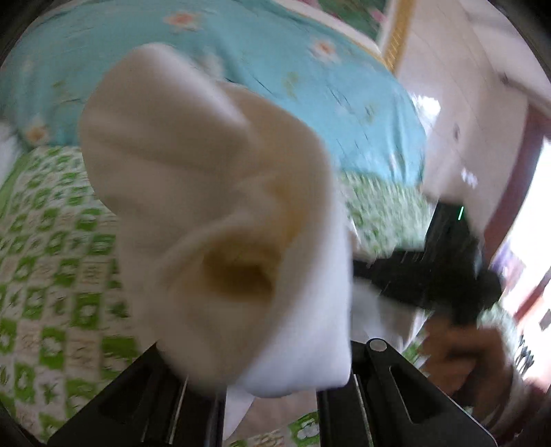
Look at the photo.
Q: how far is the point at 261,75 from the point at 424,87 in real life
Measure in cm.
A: Around 94.3 cm.
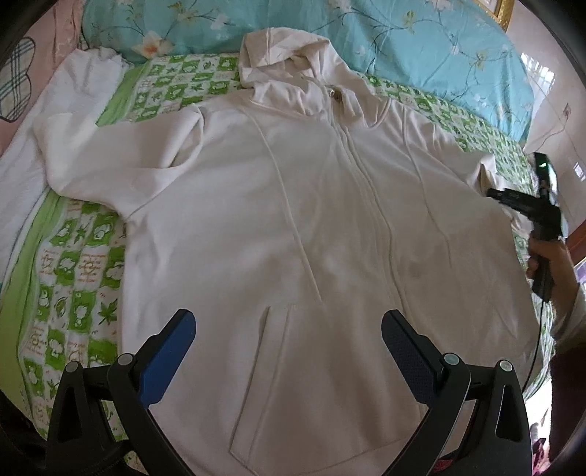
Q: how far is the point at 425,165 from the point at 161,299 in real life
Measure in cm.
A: Around 40.7 cm.
